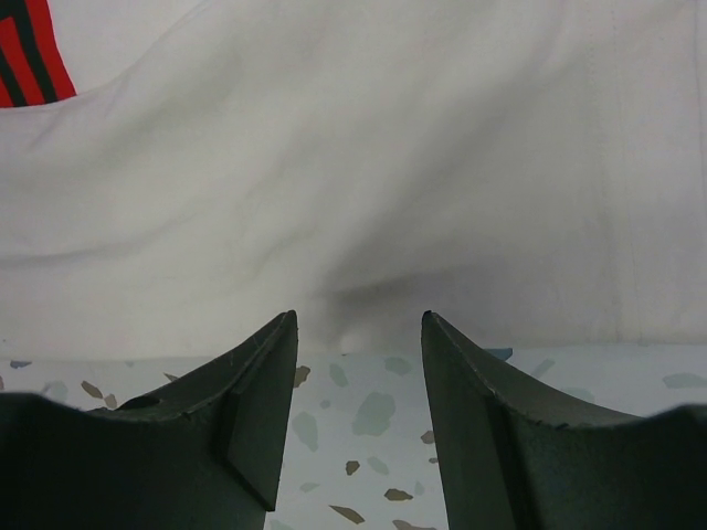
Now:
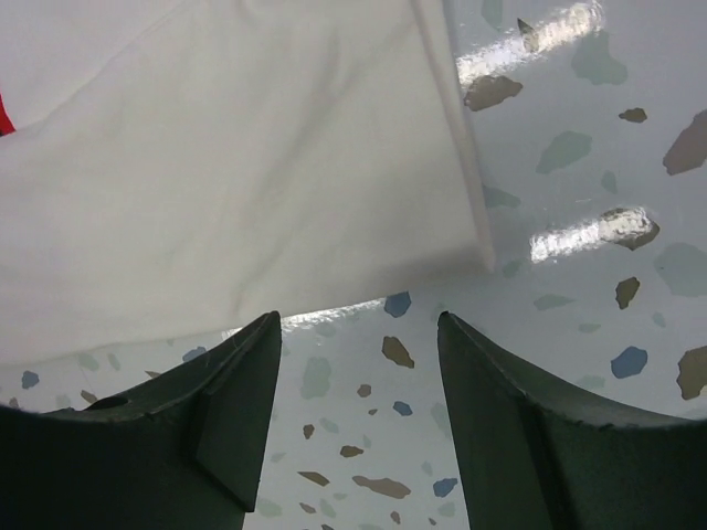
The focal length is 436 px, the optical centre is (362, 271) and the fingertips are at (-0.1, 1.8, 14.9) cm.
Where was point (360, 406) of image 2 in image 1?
[421, 453]
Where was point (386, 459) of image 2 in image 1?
[436, 509]
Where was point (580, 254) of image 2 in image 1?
out of view
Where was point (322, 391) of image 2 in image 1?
[378, 430]
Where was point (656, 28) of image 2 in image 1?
out of view
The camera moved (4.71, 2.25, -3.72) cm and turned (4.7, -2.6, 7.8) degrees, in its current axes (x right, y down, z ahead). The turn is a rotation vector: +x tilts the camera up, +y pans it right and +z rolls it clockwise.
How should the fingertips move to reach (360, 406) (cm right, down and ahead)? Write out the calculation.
In image 1: (421, 453)
Lens distortion: small
With the camera's turn undone = (421, 453) rotated by (-4.7, 2.6, -7.8) degrees = (472, 487)
Shift in x = 472 - 360 = 112 px
Pixels from centre = 472 - 362 = 110 px
Depth = (focal length * move right - pixels from centre * move ahead) / shift = (436 * 4.71 - 110 * (-3.72)) / 112 = (2053.56 - (-409.2)) / 112 = 2462.76 / 112 = 22.0 cm
Right of the camera = (x - centre x) * depth / focal length = (360 - 362) * 22.0 / 436 = -0.1 cm
Down from the camera = (y - centre y) * depth / focal length = (406 - 271) * 22.0 / 436 = 6.8 cm
From the fingertips = (right, down, depth) - fingertips = (-0.1, 6.8, 22.0) - (-0.1, 1.8, 14.9) = (0.0, 5.0, 7.1) cm
Would closing now pinch that exact spot? no
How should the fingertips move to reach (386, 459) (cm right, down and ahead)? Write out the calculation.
In image 1: (436, 509)
Lens distortion: small
With the camera's turn undone = (436, 509) rotated by (-4.7, 2.6, -7.8) degrees = (497, 546)
Shift in x = 497 - 386 = 111 px
Pixels from centre = 497 - 362 = 135 px
Depth = (focal length * move right - pixels from centre * move ahead) / shift = (436 * 4.71 - 135 * (-3.72)) / 111 = (2053.56 - (-502.2)) / 111 = 2555.76 / 111 = 23.0 cm
Right of the camera = (x - centre x) * depth / focal length = (386 - 362) * 23.0 / 436 = 1.3 cm
Down from the camera = (y - centre y) * depth / focal length = (459 - 271) * 23.0 / 436 = 9.9 cm
From the fingertips = (right, down, depth) - fingertips = (1.3, 9.9, 23.0) - (-0.1, 1.8, 14.9) = (1.4, 8.1, 8.1) cm
Would closing now pinch that exact spot? no
